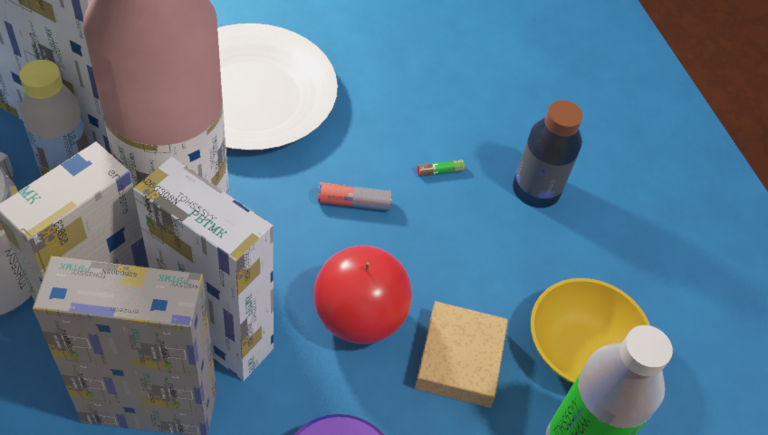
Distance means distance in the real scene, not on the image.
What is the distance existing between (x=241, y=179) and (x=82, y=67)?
176mm

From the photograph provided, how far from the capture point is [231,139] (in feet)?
2.764

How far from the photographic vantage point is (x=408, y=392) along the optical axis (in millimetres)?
728

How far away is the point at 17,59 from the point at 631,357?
0.551 meters

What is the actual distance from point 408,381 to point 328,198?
7.22 inches

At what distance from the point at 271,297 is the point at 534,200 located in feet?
0.952

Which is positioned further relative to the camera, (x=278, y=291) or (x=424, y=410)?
(x=278, y=291)

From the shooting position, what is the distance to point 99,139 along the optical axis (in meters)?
0.796

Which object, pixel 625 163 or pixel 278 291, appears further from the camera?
pixel 625 163

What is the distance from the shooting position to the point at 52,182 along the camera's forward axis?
61.0 cm

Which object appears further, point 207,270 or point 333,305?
point 333,305

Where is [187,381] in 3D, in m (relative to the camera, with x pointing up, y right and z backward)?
(-0.110, -0.132, -0.614)

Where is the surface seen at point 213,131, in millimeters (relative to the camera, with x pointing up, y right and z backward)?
(63, -126, -675)

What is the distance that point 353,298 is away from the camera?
69.6 cm

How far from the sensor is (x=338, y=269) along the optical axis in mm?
709

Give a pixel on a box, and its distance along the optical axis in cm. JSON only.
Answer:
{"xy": [130, 343], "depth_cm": 57.5}

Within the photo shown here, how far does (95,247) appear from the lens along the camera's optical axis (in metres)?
0.646

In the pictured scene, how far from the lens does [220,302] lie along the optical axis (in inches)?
25.21
